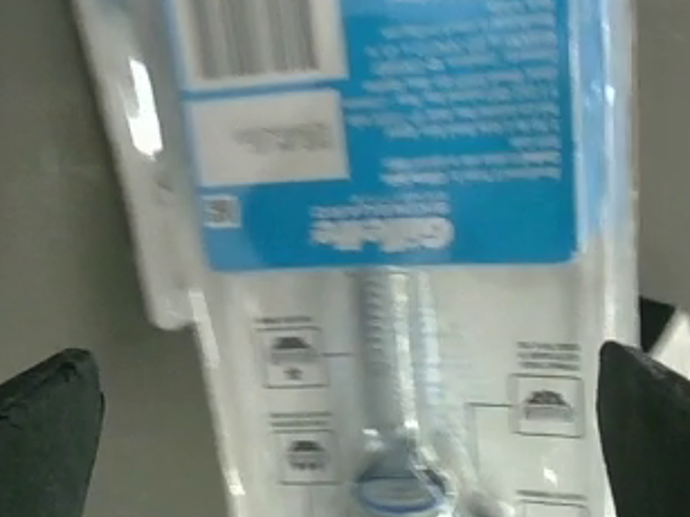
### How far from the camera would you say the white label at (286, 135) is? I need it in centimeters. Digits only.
17.7

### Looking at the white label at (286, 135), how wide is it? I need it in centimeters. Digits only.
1.8

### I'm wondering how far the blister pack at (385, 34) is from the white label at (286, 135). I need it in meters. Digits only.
0.028

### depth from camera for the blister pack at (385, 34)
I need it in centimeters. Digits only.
16.7

